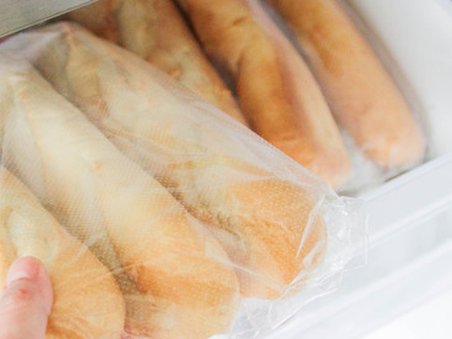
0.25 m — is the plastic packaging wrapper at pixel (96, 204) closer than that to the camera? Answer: No
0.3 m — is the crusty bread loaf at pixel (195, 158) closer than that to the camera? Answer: No
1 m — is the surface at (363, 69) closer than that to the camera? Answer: Yes
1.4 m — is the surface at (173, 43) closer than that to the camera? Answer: Yes
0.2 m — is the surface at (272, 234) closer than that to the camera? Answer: No
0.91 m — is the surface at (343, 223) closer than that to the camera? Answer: Yes
